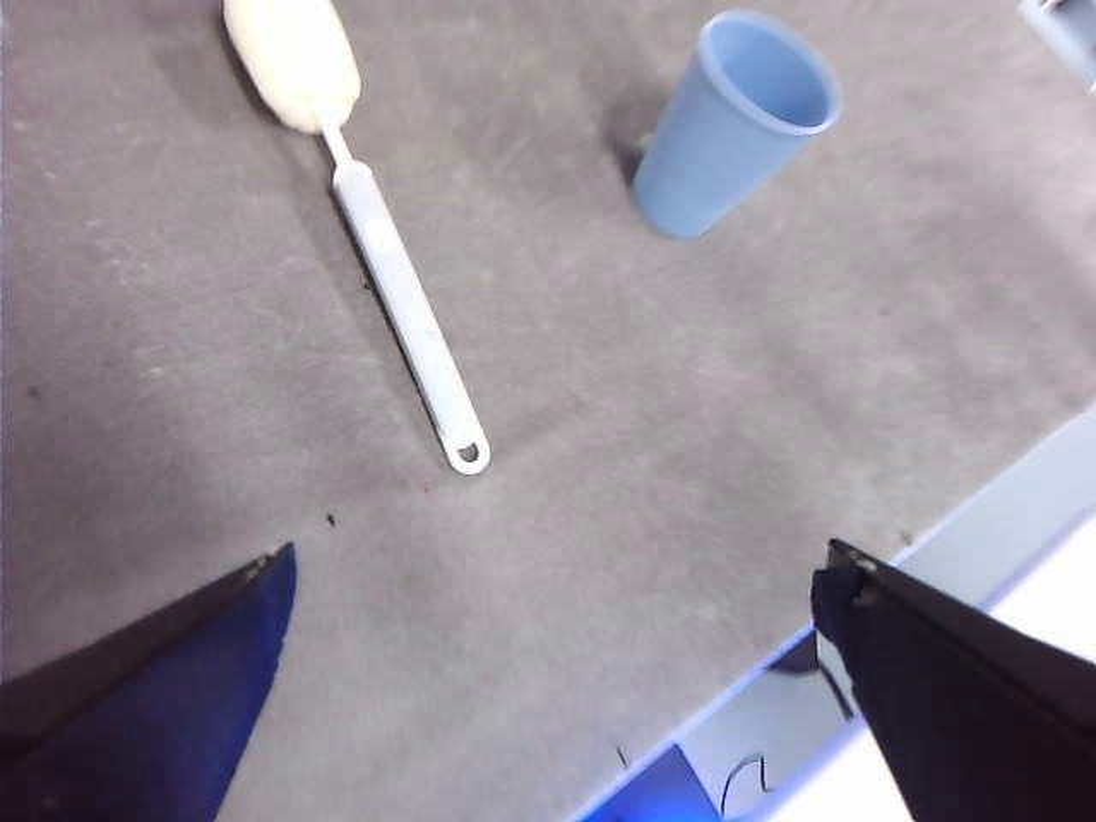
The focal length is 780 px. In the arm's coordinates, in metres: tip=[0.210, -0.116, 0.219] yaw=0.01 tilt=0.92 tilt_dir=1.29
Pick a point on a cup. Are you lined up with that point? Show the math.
Cup: pixel (728, 129)
Going straight down, the gripper lands at: (373, 744)
Gap right in the image ≈ 0.137 m
Gap up in the image ≈ 0.288 m
Image right, in the arm's axes = (cos(yaw), sin(yaw)) = (cos(0.01), sin(0.01)) = (1.000, 0.010)
Image up, in the arm's axes = (-sin(yaw), cos(yaw)) = (-0.010, 1.000)
Move = gap right × image right + gap up × image up = 0.137 × (1.000, 0.010) + 0.288 × (-0.010, 1.000) = (0.134, 0.289) m
Goal = tip + move = (0.210, -0.116) + (0.134, 0.289) = (0.344, 0.173) m
Length of the move = √(0.134² + 0.289²) = 0.319 m
Lined up (within 0.02 m)? 0.319 ≥ 0.02, so no
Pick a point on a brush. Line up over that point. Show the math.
Brush: pixel (391, 283)
Going straight down, the gripper lands at: (373, 744)
Gap right in the image ≈ -0.016 m (measured in the arm's xy plane; from this camera angle, the point appears right of the landing spot)
Gap up in the image ≈ 0.202 m
Image right, in the arm's axes = (cos(yaw), sin(yaw)) = (cos(0.01), sin(0.01)) = (1.000, 0.010)
Image up, in the arm's axes = (-sin(yaw), cos(yaw)) = (-0.010, 1.000)
Move = gap right × image right + gap up × image up = -0.016 × (1.000, 0.010) + 0.202 × (-0.010, 1.000) = (-0.018, 0.202) m
Goal = tip + move = (0.210, -0.116) + (-0.018, 0.202) = (0.192, 0.086) m
Length of the move = √((-0.018)² + 0.202²) = 0.203 m
Lined up to begin with (within 0.02 m)? 0.203 ≥ 0.02, so no
